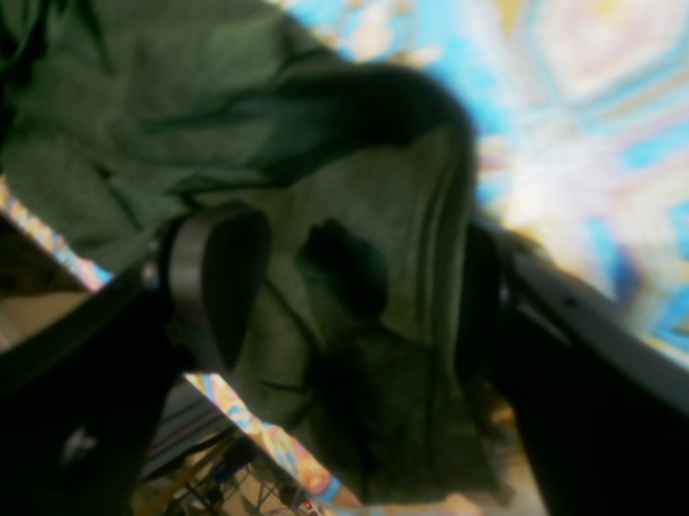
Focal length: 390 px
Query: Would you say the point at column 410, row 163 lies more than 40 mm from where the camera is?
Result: Yes
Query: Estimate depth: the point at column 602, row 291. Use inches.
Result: 4.1 in from the camera.
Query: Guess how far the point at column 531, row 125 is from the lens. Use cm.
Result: I'd say 10.5 cm.
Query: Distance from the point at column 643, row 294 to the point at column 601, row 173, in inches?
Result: Close to 1.3 in.
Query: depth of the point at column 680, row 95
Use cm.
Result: 8.9 cm from the camera.
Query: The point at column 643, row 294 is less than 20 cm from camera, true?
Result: Yes
